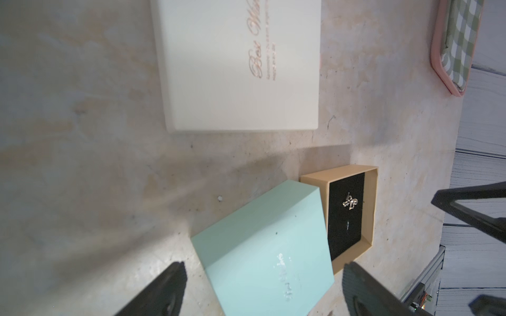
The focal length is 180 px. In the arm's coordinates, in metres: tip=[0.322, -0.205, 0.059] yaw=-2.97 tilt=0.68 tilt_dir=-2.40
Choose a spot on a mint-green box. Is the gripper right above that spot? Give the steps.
Mint-green box: pixel (263, 246)
Spot straight below the gripper: (250, 258)
Gap right in the picture ≈ 0.009 m
Gap up in the picture ≈ 0.005 m
Picture right, in the arm's axes = (cos(yaw), sin(yaw)) = (cos(-2.97), sin(-2.97)) = (-0.985, -0.171)
Picture up, in the arm's axes = (-sin(yaw), cos(yaw)) = (0.171, -0.985)
Move = gap right × picture right + gap up × picture up = 0.009 × (-0.985, -0.171) + 0.005 × (0.171, -0.985) = (-0.008, -0.006) m
New position = tip + move = (0.322, -0.205) + (-0.008, -0.006) = (0.314, -0.211) m
Length of the move = √((-0.008)² + (-0.006)²) = 0.010 m
Lined up (within 0.02 m)? 0.010 < 0.02, so yes
